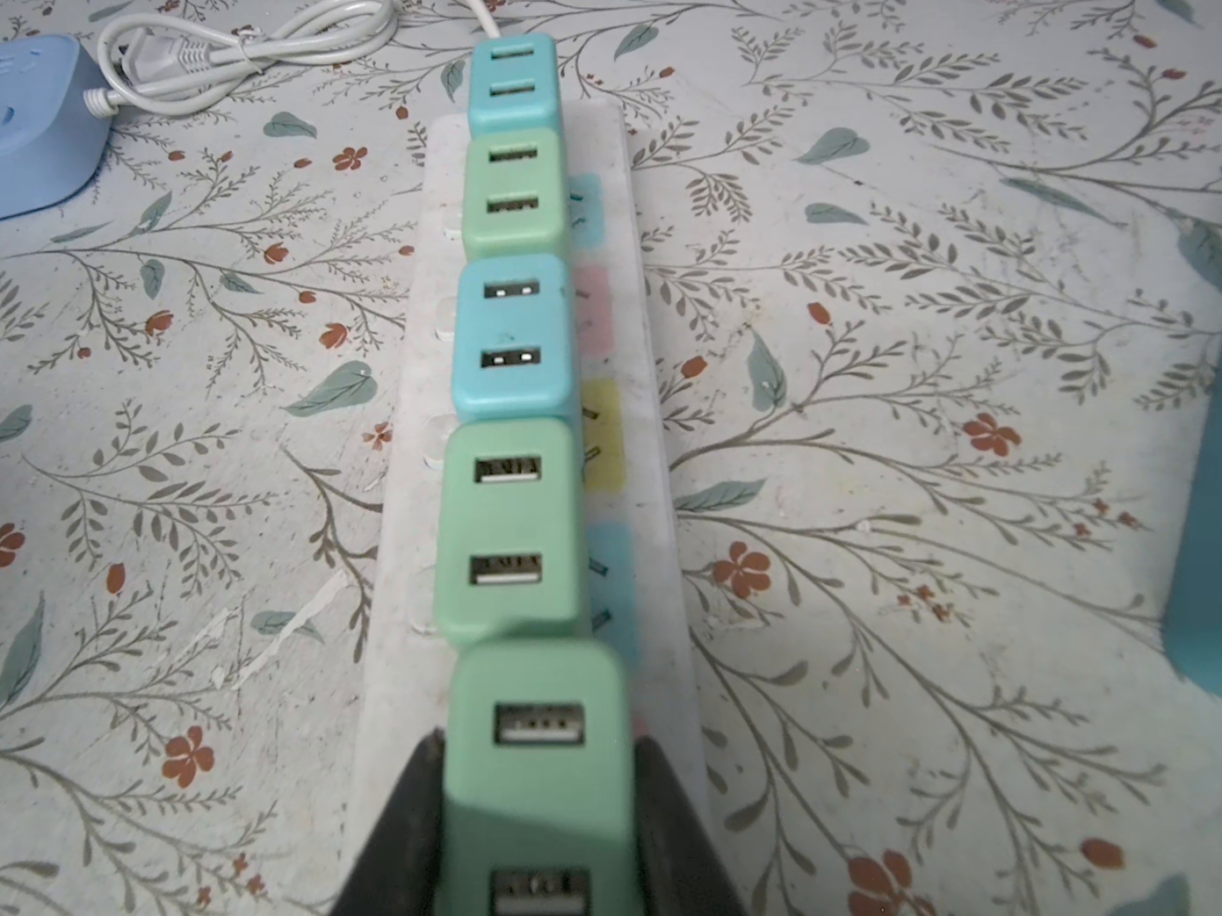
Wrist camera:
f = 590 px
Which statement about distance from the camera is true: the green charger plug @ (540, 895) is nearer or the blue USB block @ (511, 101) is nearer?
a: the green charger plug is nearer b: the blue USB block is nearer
a
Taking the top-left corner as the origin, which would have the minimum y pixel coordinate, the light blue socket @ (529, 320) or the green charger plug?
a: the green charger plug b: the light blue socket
b
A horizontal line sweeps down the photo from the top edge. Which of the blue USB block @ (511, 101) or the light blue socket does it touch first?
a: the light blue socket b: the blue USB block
b
